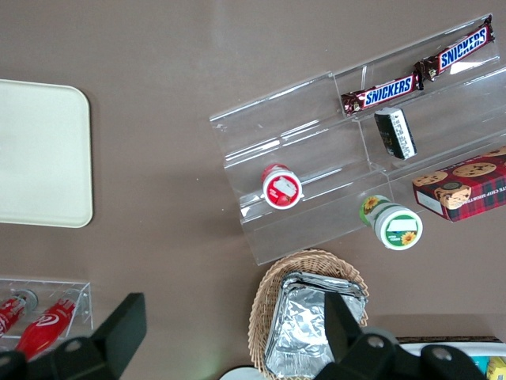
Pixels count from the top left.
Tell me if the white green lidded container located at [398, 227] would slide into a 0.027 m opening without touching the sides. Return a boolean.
false
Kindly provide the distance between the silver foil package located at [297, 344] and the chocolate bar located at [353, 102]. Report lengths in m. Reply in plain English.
0.430 m
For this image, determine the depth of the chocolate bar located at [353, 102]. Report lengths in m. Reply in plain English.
Around 0.497 m.
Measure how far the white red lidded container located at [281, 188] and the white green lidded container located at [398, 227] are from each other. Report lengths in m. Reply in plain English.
Around 0.146 m, point to point.
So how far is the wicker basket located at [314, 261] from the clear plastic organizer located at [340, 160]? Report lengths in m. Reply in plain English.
Close to 0.202 m.
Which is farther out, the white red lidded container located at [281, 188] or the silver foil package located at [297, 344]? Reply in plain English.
I think the silver foil package.
